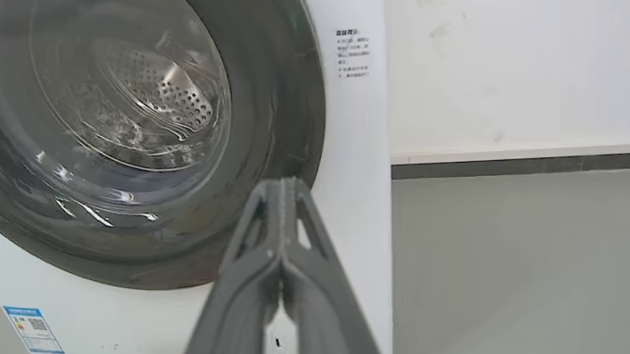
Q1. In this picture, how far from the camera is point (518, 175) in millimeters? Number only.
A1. 1110

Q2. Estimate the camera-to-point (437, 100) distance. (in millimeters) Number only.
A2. 1031

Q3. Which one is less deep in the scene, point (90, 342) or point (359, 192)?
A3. point (359, 192)

